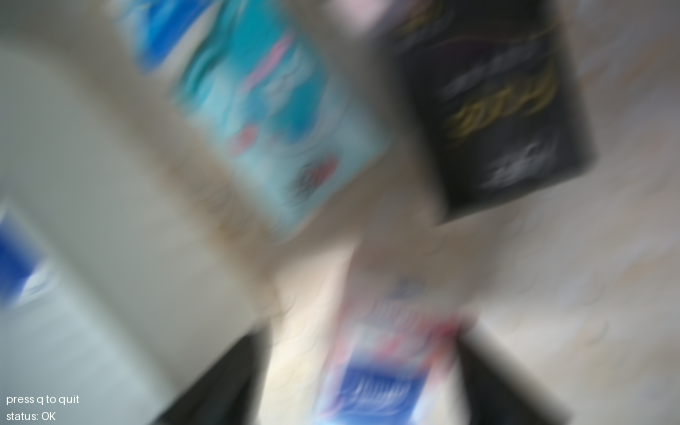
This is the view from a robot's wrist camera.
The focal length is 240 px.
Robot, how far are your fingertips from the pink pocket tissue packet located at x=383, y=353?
1.8cm
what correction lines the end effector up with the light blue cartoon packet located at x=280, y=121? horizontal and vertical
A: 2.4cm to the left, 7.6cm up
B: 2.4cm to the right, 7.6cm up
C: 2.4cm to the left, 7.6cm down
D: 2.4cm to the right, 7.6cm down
A
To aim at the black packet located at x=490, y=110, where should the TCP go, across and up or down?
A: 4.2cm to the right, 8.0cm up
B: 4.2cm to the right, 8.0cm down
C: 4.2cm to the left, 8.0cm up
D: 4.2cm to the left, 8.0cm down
A
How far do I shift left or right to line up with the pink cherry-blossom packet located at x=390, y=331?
1.4cm to the right
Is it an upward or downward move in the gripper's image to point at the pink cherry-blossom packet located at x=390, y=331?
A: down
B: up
B
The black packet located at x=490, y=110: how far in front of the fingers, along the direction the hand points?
1.3cm
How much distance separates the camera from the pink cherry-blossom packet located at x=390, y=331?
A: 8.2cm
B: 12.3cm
A
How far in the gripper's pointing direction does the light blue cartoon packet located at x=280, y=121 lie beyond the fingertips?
2.3cm
